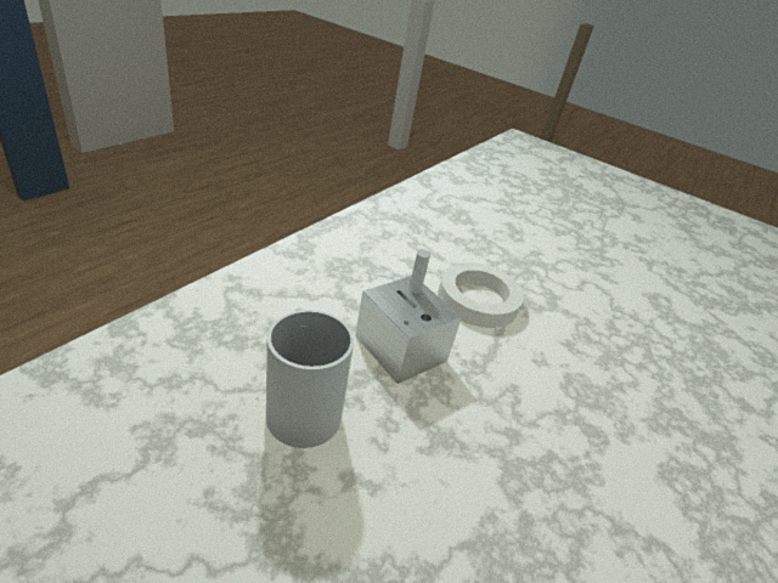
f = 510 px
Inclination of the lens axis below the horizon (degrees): 37
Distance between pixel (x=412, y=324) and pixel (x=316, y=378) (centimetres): 14.7
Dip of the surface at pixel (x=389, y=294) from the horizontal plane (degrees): 0
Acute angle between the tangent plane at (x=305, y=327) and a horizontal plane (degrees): 90
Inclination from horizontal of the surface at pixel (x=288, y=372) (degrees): 89
